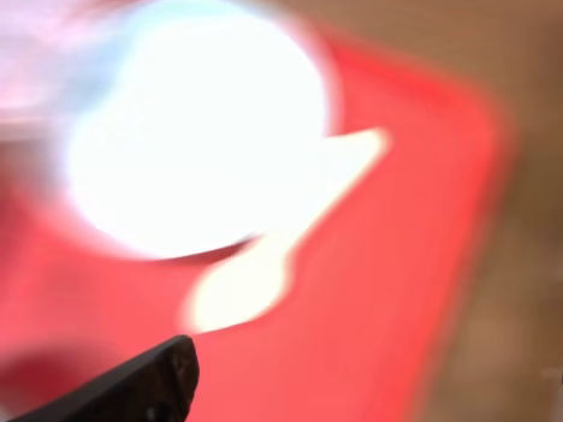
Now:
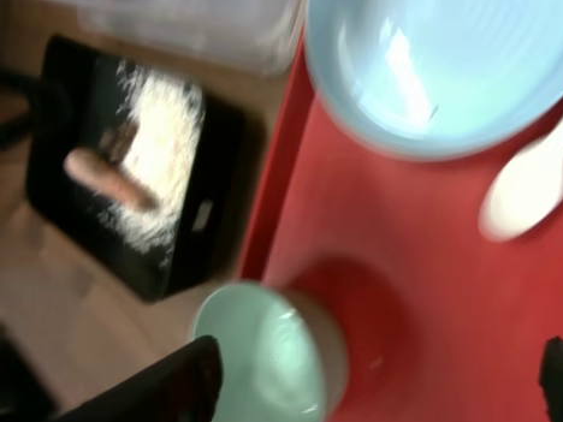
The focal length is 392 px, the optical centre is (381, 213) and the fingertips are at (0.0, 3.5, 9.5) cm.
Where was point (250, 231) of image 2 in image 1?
out of view
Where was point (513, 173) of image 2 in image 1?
[229, 272]
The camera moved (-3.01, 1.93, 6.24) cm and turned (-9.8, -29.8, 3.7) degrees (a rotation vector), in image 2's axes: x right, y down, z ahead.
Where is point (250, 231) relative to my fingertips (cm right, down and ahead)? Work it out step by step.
Match in image 1: out of view, so can't triangulate
Depth ≈ 29.0 cm
Right of the camera = (x − centre x) × depth / focal length = (250 − 381) × 29.0 / 392 = -9.7 cm
Down from the camera = (y − centre y) × depth / focal length = (231 − 213) × 29.0 / 392 = 1.3 cm
From the fingertips = (right, down, depth) − fingertips = (-9.7, 1.3, 29.0) − (0.0, 3.5, 9.5) = (-9.7, -2.2, 19.5) cm
Between the fingers? no
